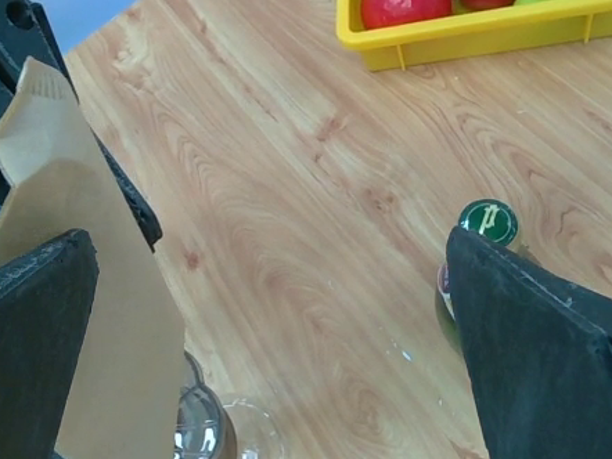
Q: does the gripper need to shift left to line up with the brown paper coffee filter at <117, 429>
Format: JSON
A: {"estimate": true}
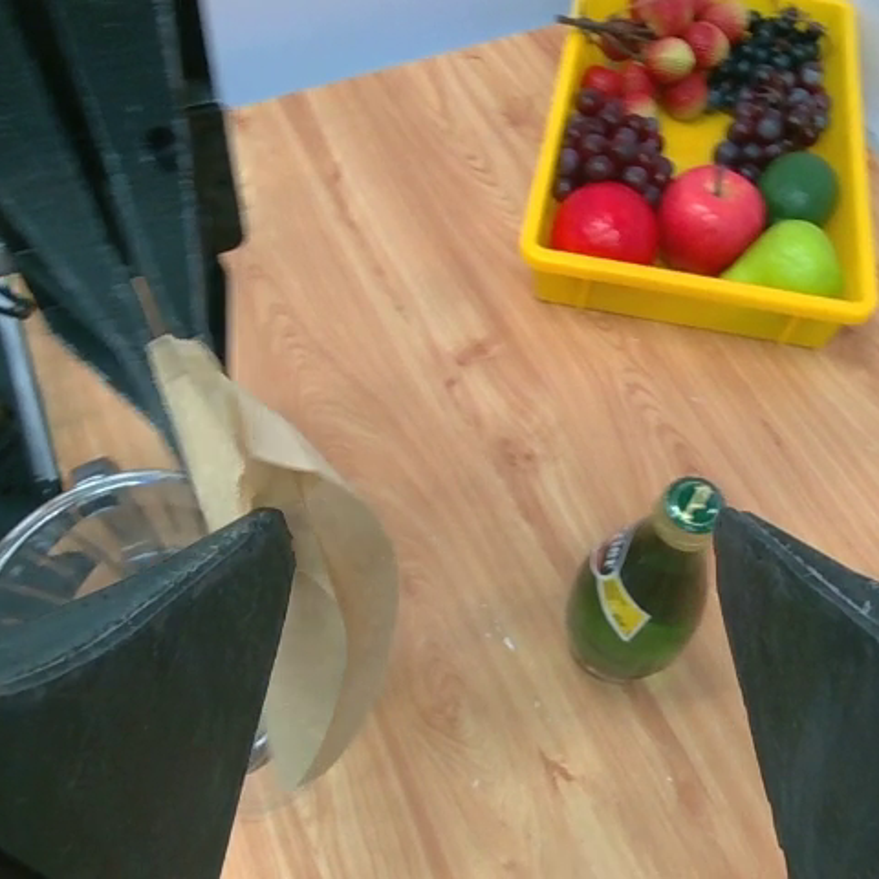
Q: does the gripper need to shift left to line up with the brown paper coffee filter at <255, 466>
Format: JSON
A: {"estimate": true}
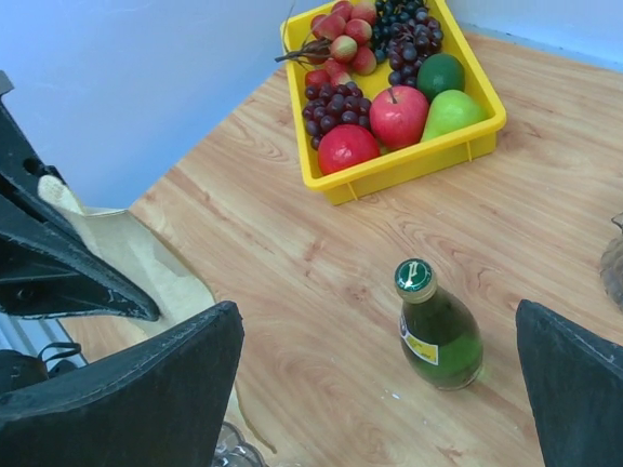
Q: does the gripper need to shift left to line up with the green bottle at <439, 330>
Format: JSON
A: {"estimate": false}
